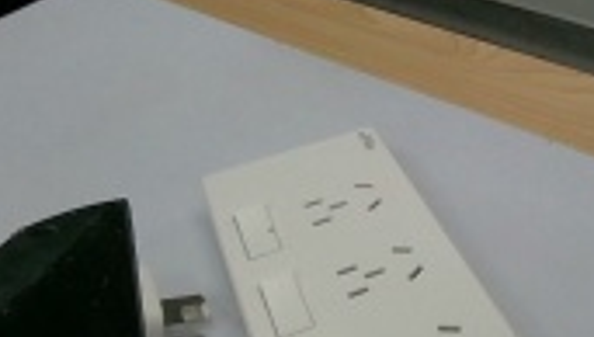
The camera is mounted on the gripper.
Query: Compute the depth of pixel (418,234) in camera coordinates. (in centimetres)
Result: That's 30.1 cm.
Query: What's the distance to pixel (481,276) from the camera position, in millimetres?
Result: Somewhere near 310 mm.
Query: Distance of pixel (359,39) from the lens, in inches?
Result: Its depth is about 20.6 in.
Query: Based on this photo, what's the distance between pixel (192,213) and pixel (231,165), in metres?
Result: 0.039 m
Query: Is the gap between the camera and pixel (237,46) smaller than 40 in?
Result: yep
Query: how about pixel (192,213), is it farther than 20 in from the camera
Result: nope
